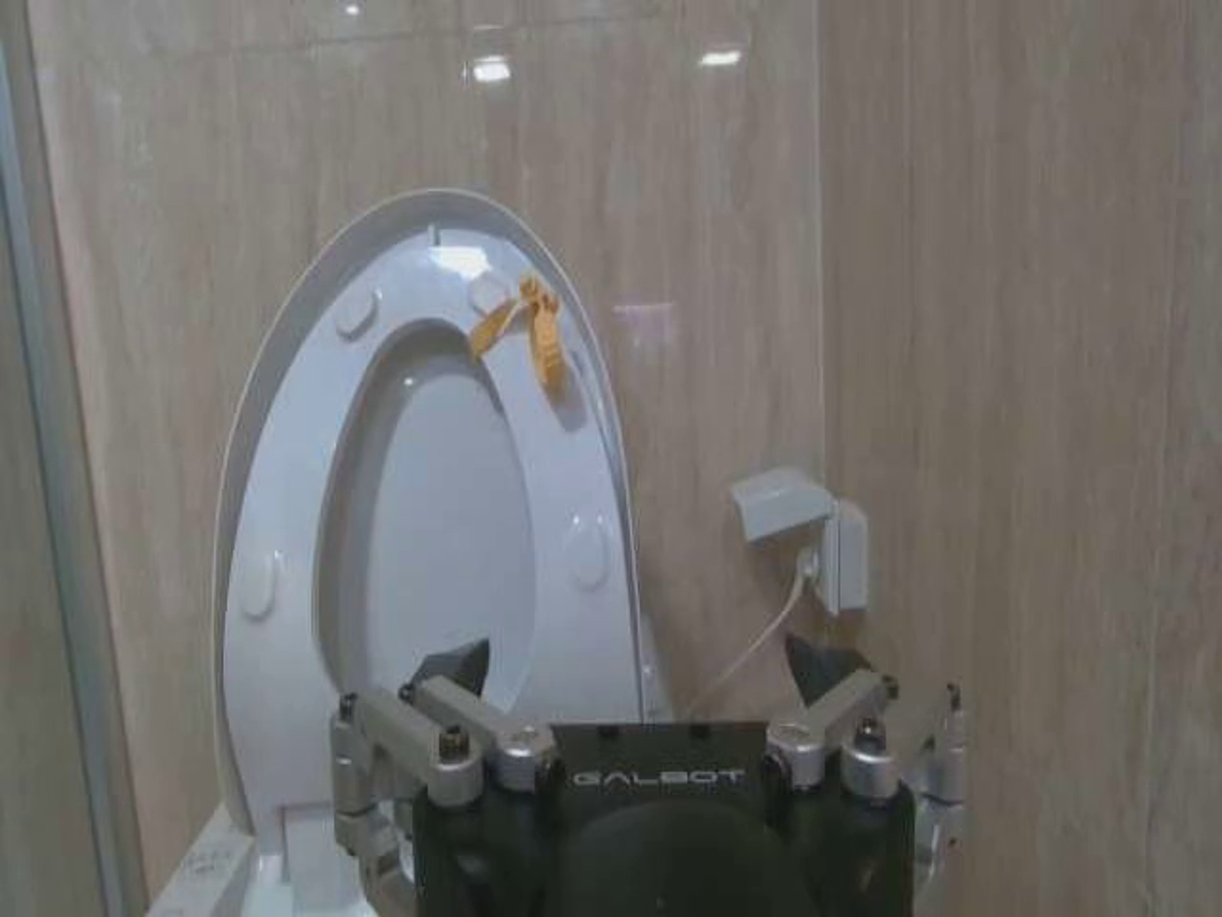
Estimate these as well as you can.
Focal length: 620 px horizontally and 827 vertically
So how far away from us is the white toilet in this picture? Approximately 0.624 m
